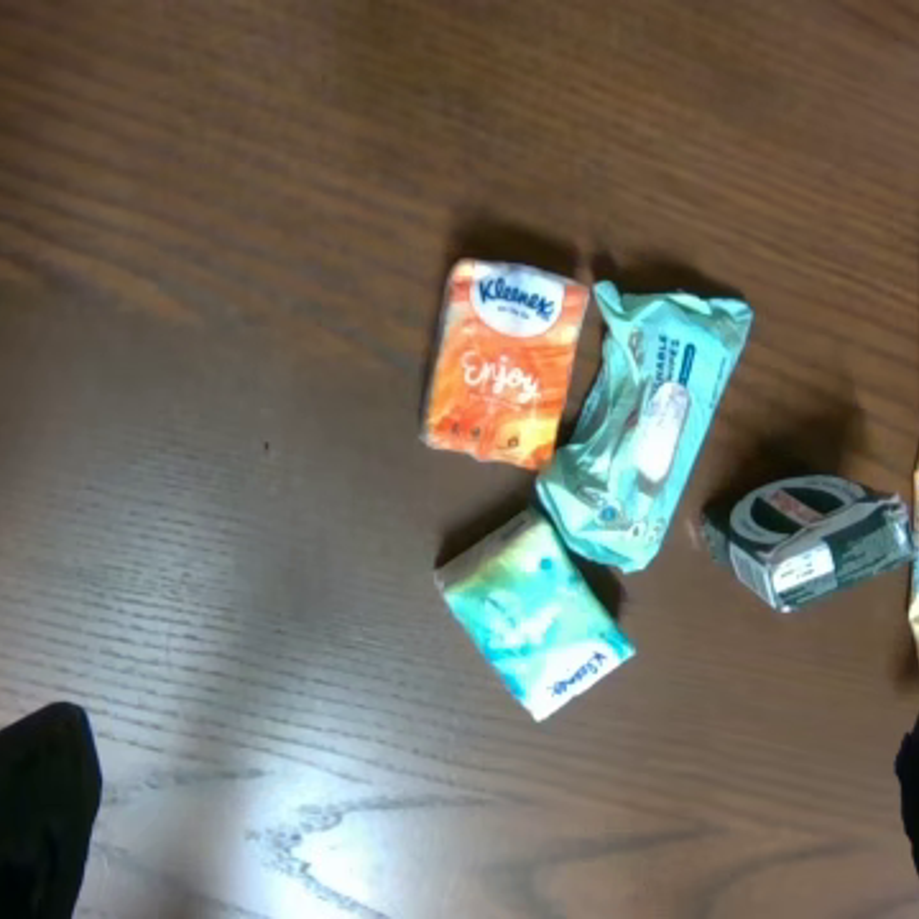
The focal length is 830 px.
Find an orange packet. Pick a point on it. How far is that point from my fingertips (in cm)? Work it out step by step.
Where the fingertips would meet: at (481, 754), depth ~ 9.5 cm
Orange packet: at (516, 307), depth ~ 31.3 cm
Forward = object depth - fingertip depth = 31.3 - 9.5 = 21.8 cm
Right of the fingertips ~ 1.1 cm
Down from the fingertips ~ -9.2 cm
Total distance = sqrt(forward**2 + right**2 + down**2) = sqrt(21.8**2 + 1.1**2 + (-9.2)**2) = 23.7 cm
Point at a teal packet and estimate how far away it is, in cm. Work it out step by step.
Location: (613, 481)
Opposite edges: (588, 558), (676, 294)
Size in pixels = sqrt((676 - 588)**2 + (558 - 294)**2) = 278 px
Actual size ~ 11.0 cm
Distance from the camera = focal length * actual size / size in pixels = 830 * 11.0 / 278 = 32.8 cm
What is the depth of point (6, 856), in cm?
8.4
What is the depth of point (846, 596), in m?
0.399
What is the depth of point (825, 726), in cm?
41.0
